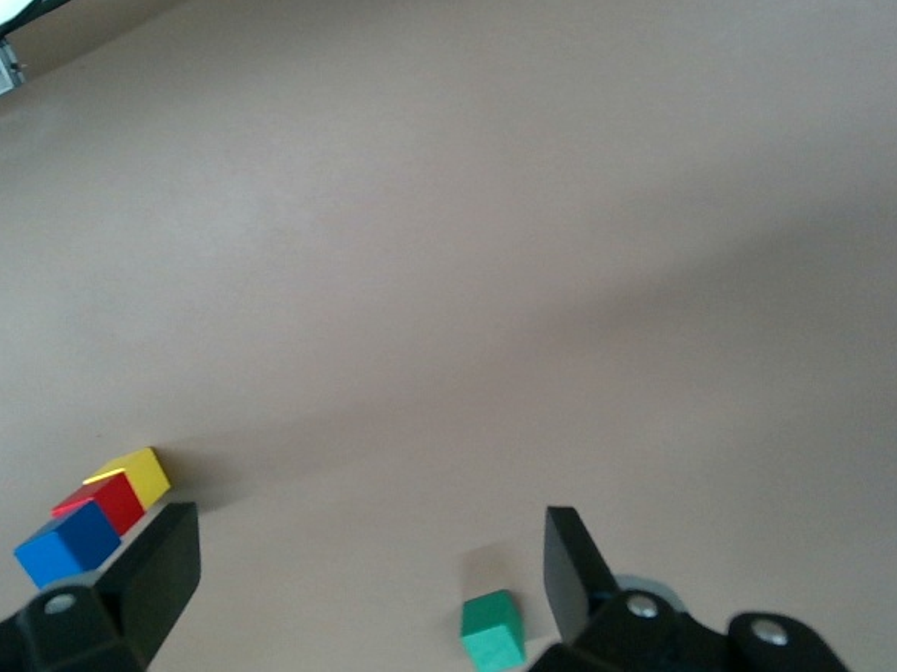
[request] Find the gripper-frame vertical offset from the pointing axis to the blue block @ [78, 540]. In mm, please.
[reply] down 173 millimeters
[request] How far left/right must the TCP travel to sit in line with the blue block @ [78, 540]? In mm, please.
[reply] left 269 millimeters
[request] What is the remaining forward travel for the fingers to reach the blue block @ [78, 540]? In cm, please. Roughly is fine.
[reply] 31 centimeters
